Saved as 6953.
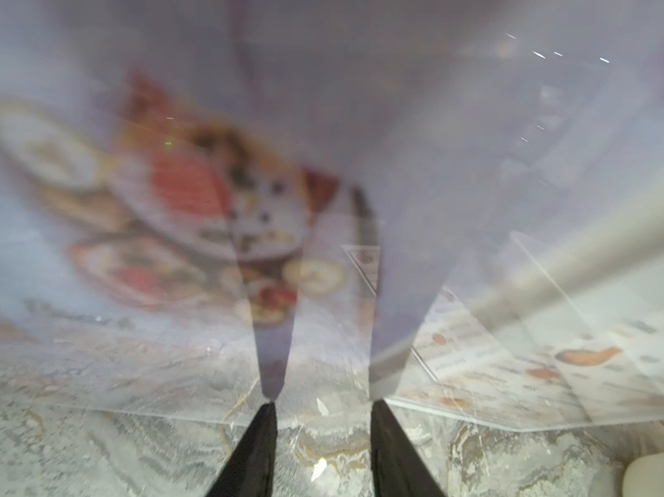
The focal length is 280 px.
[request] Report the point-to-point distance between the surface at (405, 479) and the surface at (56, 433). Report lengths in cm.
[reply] Roughly 17.4 centimetres in a straight line.
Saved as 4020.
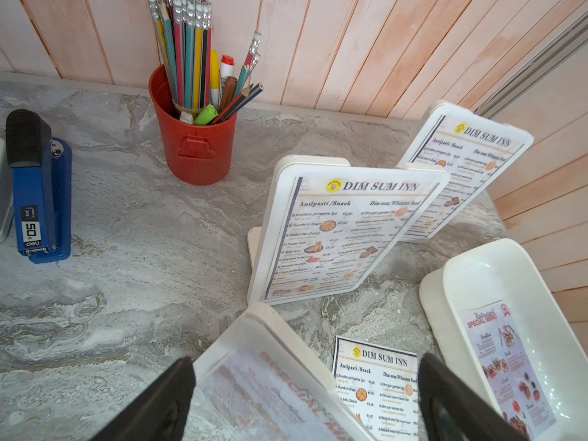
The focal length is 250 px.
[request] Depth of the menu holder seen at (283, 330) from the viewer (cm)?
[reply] Looks like 12.4 centimetres.
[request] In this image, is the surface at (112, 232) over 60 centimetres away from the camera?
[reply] nope
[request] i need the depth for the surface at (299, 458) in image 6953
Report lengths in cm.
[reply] It's about 16.9 centimetres away.
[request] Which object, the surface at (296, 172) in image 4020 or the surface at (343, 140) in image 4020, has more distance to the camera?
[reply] The surface at (343, 140) in image 4020 is the more distant one.
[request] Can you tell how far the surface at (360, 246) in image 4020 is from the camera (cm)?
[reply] About 27.6 centimetres.
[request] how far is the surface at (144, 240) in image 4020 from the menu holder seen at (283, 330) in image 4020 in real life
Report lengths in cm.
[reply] Somewhere around 26.6 centimetres.
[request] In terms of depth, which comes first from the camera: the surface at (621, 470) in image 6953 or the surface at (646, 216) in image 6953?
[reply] The surface at (646, 216) in image 6953 is closer to the camera.
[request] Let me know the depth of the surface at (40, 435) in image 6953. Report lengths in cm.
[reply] 13.1 centimetres or so.
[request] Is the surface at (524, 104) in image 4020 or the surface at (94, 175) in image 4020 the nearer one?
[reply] The surface at (94, 175) in image 4020 is closest.
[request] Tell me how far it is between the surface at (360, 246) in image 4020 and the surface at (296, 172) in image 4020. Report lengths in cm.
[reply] The distance is about 13.9 centimetres.
